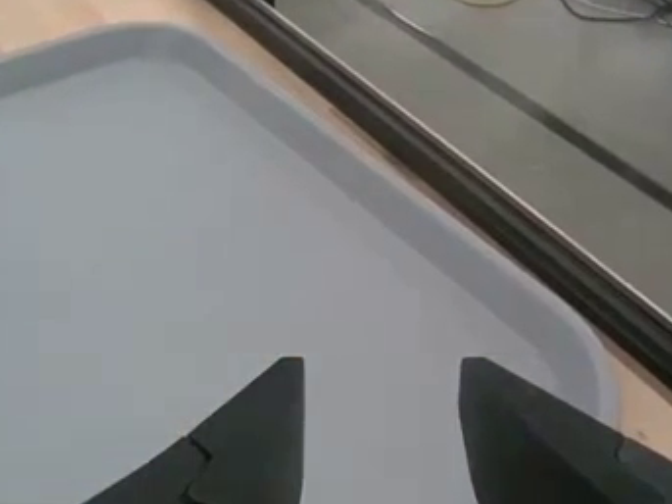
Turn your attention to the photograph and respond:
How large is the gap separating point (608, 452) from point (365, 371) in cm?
25.6

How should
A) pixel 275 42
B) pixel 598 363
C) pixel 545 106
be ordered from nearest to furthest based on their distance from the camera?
pixel 598 363, pixel 275 42, pixel 545 106

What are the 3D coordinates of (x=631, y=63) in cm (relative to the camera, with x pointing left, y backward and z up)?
(-110.0, -241.1, 69.9)

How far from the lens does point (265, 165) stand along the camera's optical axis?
42.6 cm

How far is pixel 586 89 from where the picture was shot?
7.380ft

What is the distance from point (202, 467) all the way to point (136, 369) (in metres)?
0.26

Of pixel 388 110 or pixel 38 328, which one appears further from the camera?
pixel 388 110

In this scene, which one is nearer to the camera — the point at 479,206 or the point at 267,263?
the point at 267,263

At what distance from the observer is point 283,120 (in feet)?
1.45

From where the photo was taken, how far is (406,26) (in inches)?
96.33

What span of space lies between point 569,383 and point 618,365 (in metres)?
0.04

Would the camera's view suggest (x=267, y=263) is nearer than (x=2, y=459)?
No

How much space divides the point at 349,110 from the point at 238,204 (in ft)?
0.42

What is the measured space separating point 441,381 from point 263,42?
0.34 m

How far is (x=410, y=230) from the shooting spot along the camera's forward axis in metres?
0.39

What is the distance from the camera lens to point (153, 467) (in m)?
0.07

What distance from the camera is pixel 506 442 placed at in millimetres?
86

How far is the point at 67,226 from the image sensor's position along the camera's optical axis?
1.219ft

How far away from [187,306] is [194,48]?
24.1cm

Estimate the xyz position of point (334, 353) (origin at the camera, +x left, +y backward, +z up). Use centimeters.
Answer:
(0.1, -32.9, -5.3)

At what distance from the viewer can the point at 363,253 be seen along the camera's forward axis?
38.1 centimetres

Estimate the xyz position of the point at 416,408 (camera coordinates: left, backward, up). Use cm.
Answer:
(-3.9, -31.2, -7.7)

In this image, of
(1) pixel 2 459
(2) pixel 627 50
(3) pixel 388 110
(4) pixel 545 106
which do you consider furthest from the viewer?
(2) pixel 627 50
